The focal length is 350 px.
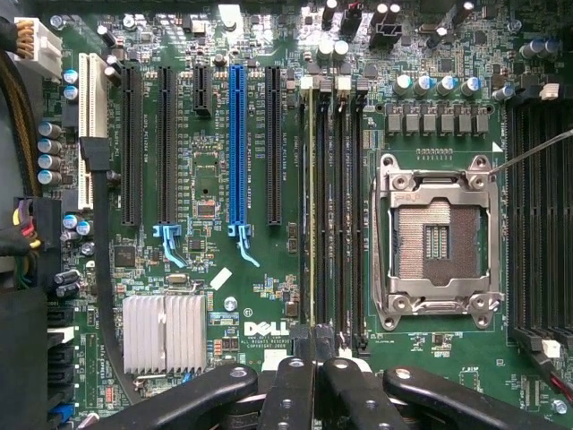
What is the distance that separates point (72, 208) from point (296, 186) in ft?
0.424

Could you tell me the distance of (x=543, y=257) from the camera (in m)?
0.209

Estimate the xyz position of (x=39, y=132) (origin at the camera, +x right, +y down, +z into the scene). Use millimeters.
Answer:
(-139, -49, 197)

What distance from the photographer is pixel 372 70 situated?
0.208 meters

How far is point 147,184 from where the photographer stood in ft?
0.675

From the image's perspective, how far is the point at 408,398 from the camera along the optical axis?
94mm

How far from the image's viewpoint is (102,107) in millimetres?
200

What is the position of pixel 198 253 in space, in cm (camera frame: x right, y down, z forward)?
(-5.1, 2.0, 20.6)

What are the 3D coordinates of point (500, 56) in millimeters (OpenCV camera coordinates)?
(130, -98, 211)

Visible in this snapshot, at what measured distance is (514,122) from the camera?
20.5 centimetres

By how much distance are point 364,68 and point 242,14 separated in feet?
0.261

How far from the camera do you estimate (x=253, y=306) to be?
20.6cm

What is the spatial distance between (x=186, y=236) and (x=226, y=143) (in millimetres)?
59

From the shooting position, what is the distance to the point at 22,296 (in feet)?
0.544

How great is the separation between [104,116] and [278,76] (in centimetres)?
10.3

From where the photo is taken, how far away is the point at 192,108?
0.202 meters

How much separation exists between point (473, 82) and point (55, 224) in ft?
0.828

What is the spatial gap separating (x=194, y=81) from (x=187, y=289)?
4.69 inches
